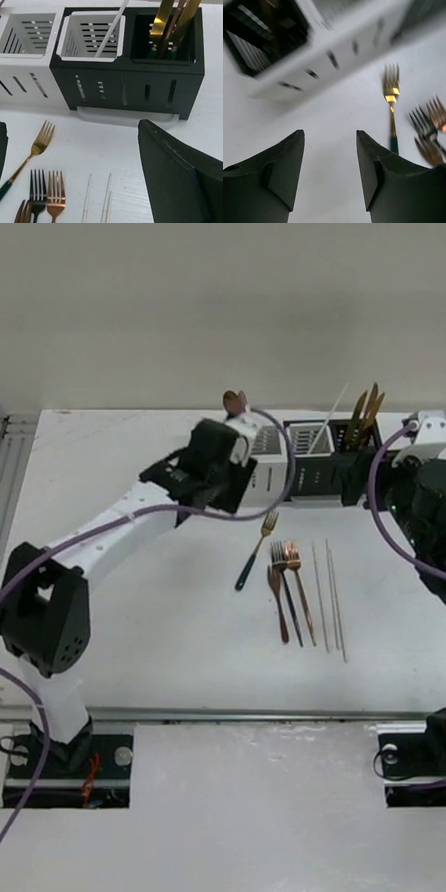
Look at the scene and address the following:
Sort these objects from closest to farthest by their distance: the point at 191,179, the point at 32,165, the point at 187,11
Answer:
the point at 191,179
the point at 187,11
the point at 32,165

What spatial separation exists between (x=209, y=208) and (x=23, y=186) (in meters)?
0.39

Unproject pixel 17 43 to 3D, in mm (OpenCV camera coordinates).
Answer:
(-150, -108, 422)

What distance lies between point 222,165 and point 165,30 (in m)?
0.32

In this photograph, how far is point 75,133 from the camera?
44.2cm

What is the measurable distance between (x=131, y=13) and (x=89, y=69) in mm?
101

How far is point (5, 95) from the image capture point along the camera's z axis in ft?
1.45

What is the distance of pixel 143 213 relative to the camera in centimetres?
38.4

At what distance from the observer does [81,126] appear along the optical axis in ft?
1.46

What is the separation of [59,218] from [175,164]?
337 millimetres

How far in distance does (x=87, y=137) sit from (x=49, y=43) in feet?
0.52

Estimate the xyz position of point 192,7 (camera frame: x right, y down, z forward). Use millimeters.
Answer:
(100, -130, 346)

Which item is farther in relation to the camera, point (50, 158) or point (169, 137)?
point (50, 158)

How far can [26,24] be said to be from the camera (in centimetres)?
40.9

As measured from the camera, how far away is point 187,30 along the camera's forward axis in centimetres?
36.9

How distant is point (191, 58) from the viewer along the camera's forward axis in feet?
1.15

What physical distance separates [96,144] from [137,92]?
11.1 centimetres

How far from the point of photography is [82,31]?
0.41 m

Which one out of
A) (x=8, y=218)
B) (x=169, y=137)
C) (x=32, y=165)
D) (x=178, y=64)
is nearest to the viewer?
(x=169, y=137)

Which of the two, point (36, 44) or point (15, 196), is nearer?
point (15, 196)

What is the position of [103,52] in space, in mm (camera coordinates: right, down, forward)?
(-13, -92, 431)

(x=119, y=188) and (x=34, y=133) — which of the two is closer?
(x=119, y=188)

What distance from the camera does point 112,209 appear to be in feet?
1.28
